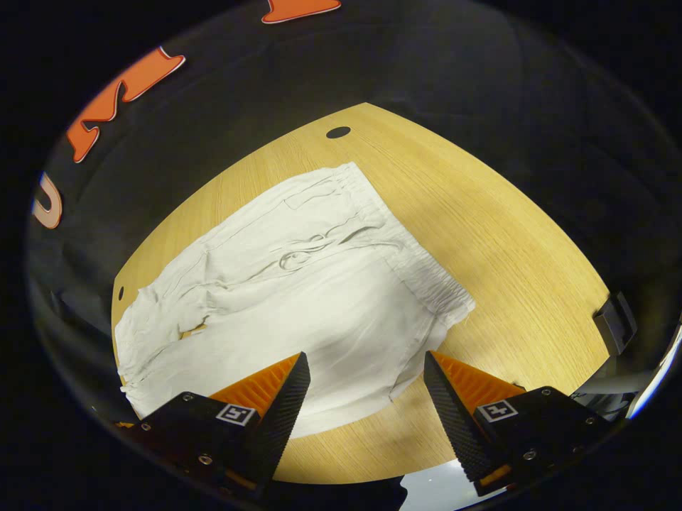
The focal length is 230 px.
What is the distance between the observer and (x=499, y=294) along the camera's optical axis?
0.19 meters

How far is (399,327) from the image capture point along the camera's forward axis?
0.641ft

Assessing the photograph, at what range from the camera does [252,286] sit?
0.896 feet

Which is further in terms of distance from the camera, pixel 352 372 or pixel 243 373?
pixel 243 373

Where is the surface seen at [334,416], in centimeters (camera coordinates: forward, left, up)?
(16.8, 1.0, -17.7)

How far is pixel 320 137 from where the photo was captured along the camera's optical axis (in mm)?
430

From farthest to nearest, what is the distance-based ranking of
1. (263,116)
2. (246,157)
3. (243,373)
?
1. (246,157)
2. (263,116)
3. (243,373)

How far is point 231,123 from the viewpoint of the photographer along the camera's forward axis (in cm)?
40.3

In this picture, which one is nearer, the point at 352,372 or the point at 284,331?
the point at 352,372

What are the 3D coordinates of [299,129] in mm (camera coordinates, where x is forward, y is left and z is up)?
(485, 112, 359)

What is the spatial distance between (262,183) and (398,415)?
45.7cm

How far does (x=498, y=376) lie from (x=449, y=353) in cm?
6.4

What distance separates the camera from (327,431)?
17.3cm

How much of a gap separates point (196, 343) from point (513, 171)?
0.96 meters

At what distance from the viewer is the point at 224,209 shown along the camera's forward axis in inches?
15.84

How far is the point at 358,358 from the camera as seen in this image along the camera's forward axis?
0.626 feet

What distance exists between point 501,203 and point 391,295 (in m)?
0.21

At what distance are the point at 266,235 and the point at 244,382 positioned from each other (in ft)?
0.82

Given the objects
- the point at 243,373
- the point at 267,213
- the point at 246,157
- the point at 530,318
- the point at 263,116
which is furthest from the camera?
the point at 246,157

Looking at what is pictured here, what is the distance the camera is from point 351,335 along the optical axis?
0.20 metres

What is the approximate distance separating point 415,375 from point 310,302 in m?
0.14

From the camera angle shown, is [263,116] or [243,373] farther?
[263,116]

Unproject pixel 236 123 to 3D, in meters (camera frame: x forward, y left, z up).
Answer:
(0.407, 0.255, 0.352)
